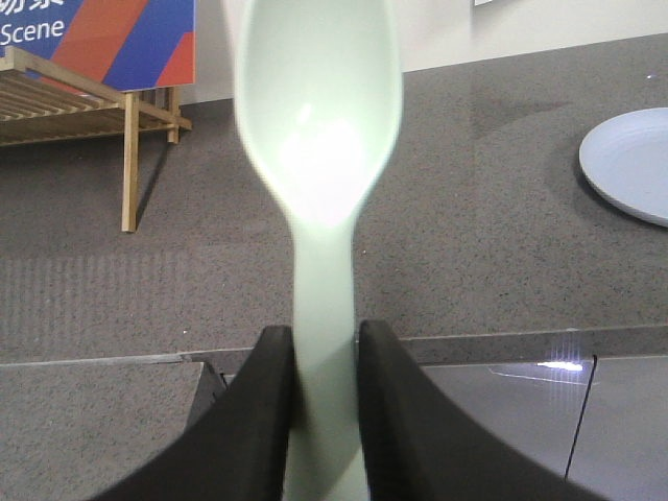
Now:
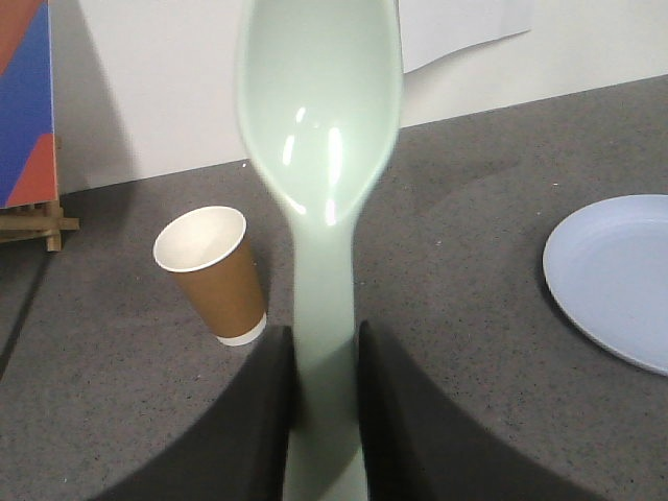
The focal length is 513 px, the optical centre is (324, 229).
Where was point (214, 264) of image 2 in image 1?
hidden
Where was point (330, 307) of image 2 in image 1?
moved
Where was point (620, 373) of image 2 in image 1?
[632, 229]
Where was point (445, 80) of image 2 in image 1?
[511, 20]
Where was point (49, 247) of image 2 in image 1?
[170, 139]
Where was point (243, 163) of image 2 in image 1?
hidden
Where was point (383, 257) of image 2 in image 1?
[445, 153]
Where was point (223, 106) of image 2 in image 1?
hidden
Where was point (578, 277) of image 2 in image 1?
[608, 166]
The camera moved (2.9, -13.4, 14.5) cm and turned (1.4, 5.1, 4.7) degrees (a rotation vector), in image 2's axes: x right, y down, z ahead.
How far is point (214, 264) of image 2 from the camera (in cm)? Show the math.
Match in image 1: hidden, so can't triangulate
Depth by eye ~ 45.6 cm
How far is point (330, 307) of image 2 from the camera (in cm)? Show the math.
Match in image 1: it moved, so can't triangulate
Depth by eye ~ 11.4 cm
